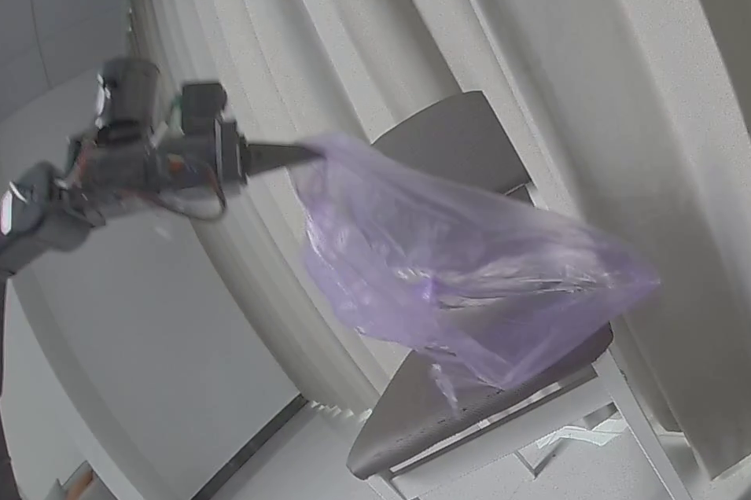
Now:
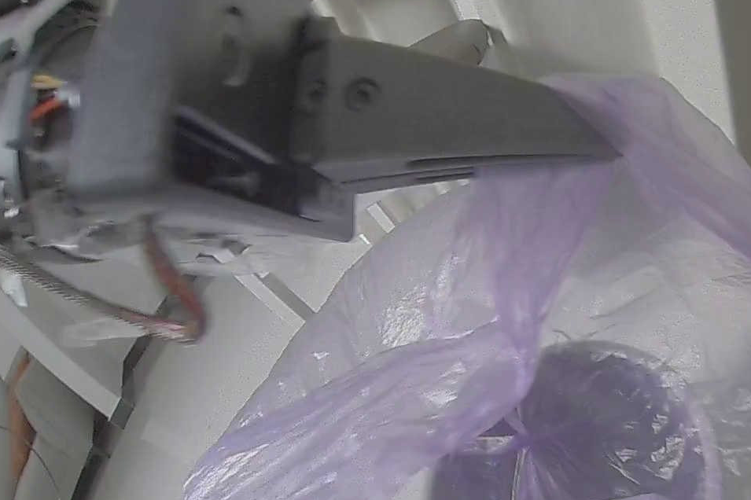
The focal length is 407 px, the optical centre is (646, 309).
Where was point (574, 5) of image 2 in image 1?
[671, 268]
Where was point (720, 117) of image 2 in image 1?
out of view
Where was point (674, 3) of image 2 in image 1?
out of view
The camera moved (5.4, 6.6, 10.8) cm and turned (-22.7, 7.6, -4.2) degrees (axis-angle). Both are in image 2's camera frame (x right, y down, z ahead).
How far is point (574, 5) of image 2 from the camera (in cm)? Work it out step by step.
In image 1: (671, 268)
Lens distortion: too large to triangulate
Estimated depth ~ 37.4 cm
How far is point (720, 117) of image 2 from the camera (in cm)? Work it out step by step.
In image 1: out of view, so can't triangulate
Estimated depth ~ 39.7 cm
